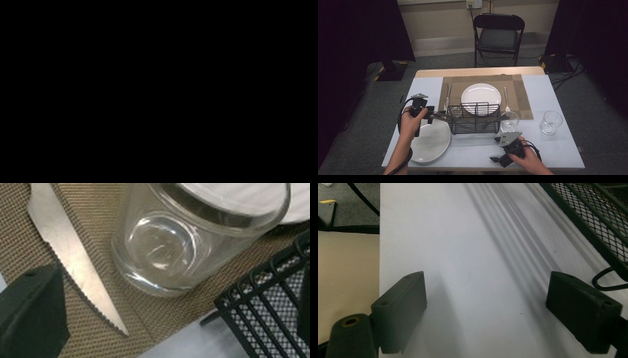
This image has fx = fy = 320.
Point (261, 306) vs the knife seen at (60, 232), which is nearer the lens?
Point (261, 306).
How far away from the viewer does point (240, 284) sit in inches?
About 6.2 inches.
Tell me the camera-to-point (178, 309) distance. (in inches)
About 7.8 inches.
